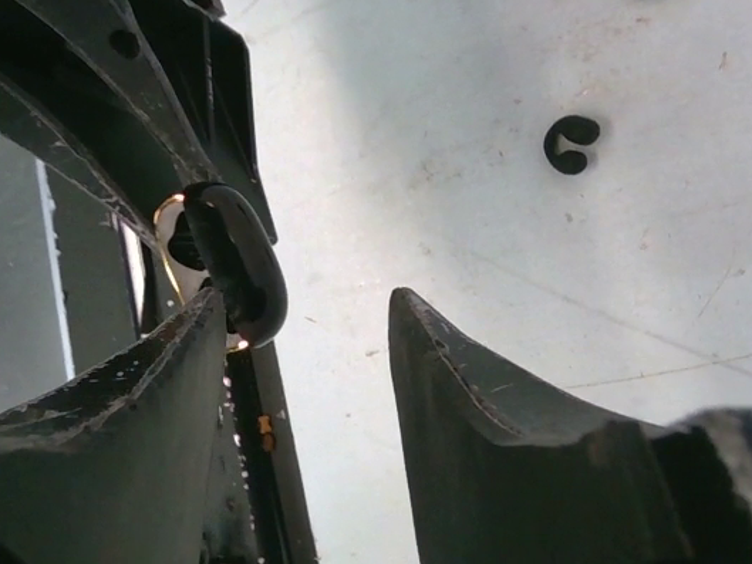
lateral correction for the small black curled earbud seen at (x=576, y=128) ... Right
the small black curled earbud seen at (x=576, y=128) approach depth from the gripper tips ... 12.6 cm
